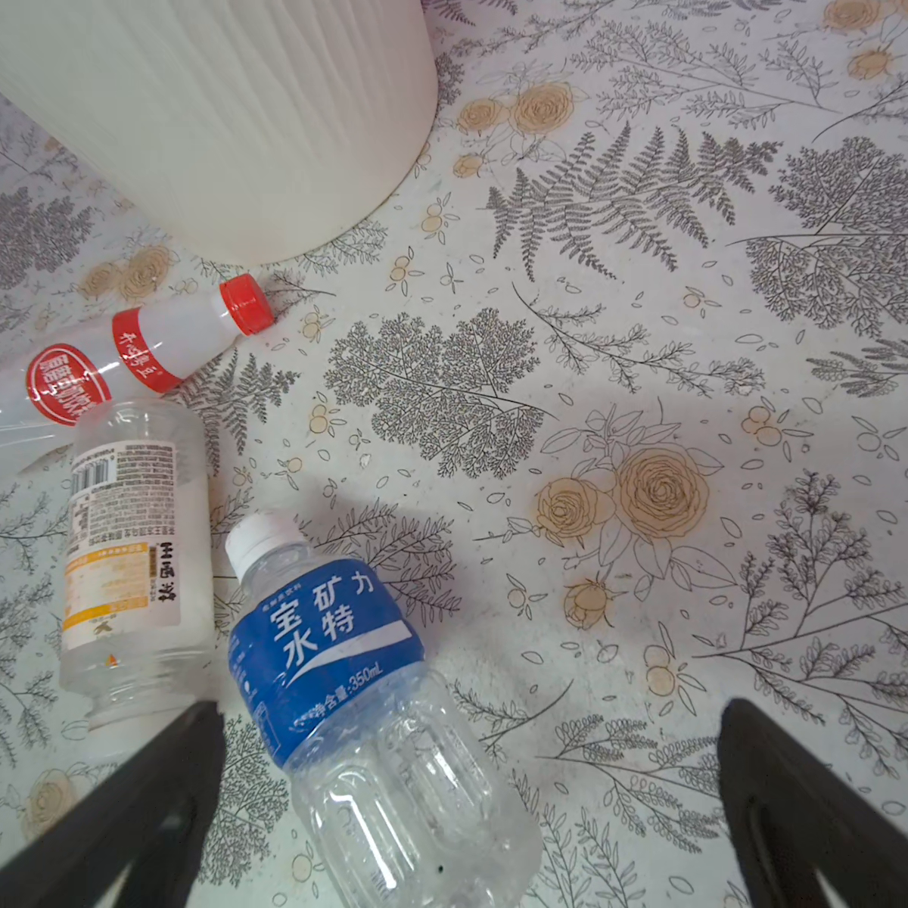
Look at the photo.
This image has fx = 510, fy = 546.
Wiping the photo from its left edge toward its right edge, which gets reached sooner, the blue-label bottle located at column 334, row 653 or the red-capped bottle located at column 91, row 384?
the red-capped bottle

If the gripper needs to retreat from the red-capped bottle located at column 91, row 384, does it go right or left from the camera's viewpoint?
right

Suppose a toy car drives from the cream ribbed bin located at column 225, row 118 straight to the photo's right side. Does it have to cross the middle of the photo?
yes

If this picture were rotated 180 degrees, would the blue-label bottle located at column 334, row 653 end up to the left or right of the white-label bottle located at column 130, row 551?
left

If the red-capped bottle located at column 91, row 384 gets picked up only if it is not closer to the camera than the blue-label bottle located at column 334, row 653, does the red-capped bottle located at column 91, row 384 get picked up?
yes

Rotating the picture 90 degrees counterclockwise, which would sit farther left, the red-capped bottle located at column 91, row 384 or the blue-label bottle located at column 334, row 653?
the red-capped bottle

